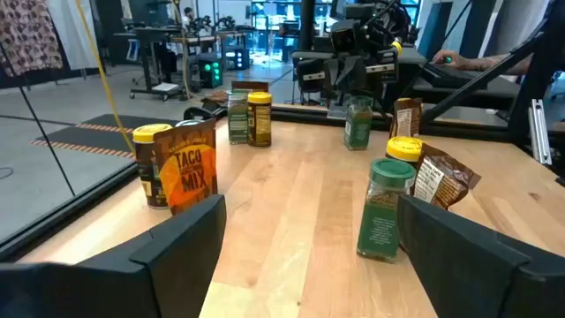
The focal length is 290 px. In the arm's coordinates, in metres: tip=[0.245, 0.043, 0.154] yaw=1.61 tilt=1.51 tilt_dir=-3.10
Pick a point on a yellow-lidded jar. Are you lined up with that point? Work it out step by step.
Yellow-lidded jar: pixel (144, 132)
Where the gripper would land if it went straight down: below the image
Offset right in the image: about -0.185 m
Offset up in the image: about 0.243 m
Image right, in the arm's axes = (cos(yaw), sin(yaw)) = (cos(1.61), sin(1.61)) = (-0.039, 0.999)
Image up, in the arm's axes = (-sin(yaw), cos(yaw)) = (-0.999, -0.039)
Move = offset right * image right + offset up * image up = -0.185 * (-0.039, 0.999) + 0.243 * (-0.999, -0.039) = (-0.236, -0.194) m
New position = tip + move = (0.245, 0.043) + (-0.236, -0.194) = (0.009, -0.151) m
Distance to move = sqrt((-0.236)^2 + (-0.194)^2) = 0.306 m
Lined up (within 0.02 m)? 0.306 >= 0.02, so no
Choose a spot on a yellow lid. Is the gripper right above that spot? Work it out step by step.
Yellow lid: pixel (403, 146)
Where the gripper would land if it went straight down: below the image
Offset right in the image: about 0.130 m
Offset up in the image: about 0.226 m
Image right, in the arm's axes = (cos(yaw), sin(yaw)) = (cos(1.61), sin(1.61)) = (-0.039, 0.999)
Image up, in the arm's axes = (-sin(yaw), cos(yaw)) = (-0.999, -0.039)
Move = offset right * image right + offset up * image up = 0.130 * (-0.039, 0.999) + 0.226 * (-0.999, -0.039) = (-0.231, 0.121) m
New position = tip + move = (0.245, 0.043) + (-0.231, 0.121) = (0.014, 0.164) m
Distance to move = sqrt((-0.231)^2 + 0.121^2) = 0.261 m
Lined up (within 0.02 m)? 0.261 >= 0.02, so no
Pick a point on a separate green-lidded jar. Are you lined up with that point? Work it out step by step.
Separate green-lidded jar: pixel (393, 173)
Where the gripper would land if it went straight down: below the image
Offset right in the image: about 0.093 m
Offset up in the image: about 0.154 m
Image right, in the arm's axes = (cos(yaw), sin(yaw)) = (cos(1.61), sin(1.61)) = (-0.039, 0.999)
Image up, in the arm's axes = (-sin(yaw), cos(yaw)) = (-0.999, -0.039)
Move = offset right * image right + offset up * image up = 0.093 * (-0.039, 0.999) + 0.154 * (-0.999, -0.039) = (-0.157, 0.087) m
New position = tip + move = (0.245, 0.043) + (-0.157, 0.087) = (0.088, 0.130) m
Distance to move = sqrt((-0.157)^2 + 0.087^2) = 0.179 m
Lined up (within 0.02 m)? 0.179 >= 0.02, so no
